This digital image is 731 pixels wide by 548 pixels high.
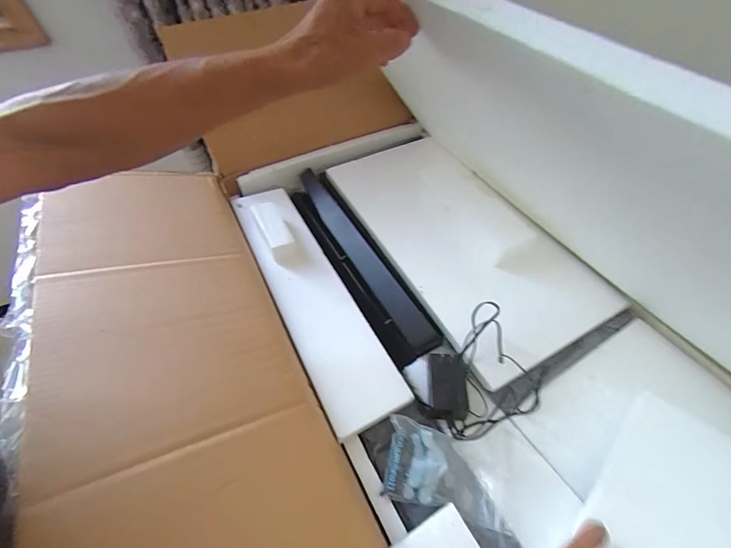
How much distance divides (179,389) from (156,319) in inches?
3.87

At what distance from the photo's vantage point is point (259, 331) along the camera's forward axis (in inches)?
17.17

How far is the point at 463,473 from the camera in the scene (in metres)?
0.40

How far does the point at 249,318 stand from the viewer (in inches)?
17.41

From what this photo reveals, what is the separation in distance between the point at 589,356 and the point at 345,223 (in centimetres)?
44.2

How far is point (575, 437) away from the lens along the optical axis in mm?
420

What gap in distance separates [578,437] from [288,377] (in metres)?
0.36

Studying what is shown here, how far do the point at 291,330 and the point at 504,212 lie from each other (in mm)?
410

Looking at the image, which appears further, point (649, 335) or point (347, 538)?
point (649, 335)

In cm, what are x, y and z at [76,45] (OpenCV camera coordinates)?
(-83.7, -66.4, 98.3)

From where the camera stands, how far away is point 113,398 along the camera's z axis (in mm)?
331

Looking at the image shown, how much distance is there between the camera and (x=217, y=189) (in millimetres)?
656

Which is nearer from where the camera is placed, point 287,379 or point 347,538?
point 347,538

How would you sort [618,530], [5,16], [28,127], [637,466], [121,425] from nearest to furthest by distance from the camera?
[28,127]
[121,425]
[618,530]
[637,466]
[5,16]

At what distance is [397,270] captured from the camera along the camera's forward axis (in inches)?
22.27

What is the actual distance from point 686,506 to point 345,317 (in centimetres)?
43.9

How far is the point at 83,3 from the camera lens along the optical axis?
909 millimetres

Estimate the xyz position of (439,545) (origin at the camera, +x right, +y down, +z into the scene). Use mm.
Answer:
(72, 264, 330)

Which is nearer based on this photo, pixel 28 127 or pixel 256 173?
pixel 28 127

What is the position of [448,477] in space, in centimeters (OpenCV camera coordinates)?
(9.6, 23.5, 39.2)

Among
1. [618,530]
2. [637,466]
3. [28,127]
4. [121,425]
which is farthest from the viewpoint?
[637,466]

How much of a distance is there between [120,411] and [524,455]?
44.3cm

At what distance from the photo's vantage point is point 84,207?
52.1cm
